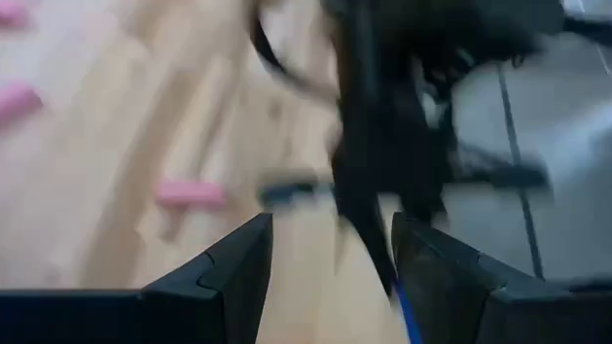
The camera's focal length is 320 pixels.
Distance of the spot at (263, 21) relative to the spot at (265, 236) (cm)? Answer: 53.7
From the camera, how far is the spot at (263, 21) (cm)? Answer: 54.3
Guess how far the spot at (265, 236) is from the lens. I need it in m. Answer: 0.087
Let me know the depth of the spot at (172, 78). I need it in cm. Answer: 43.0
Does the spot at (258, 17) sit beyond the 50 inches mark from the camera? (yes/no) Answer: no
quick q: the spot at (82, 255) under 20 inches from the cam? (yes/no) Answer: yes
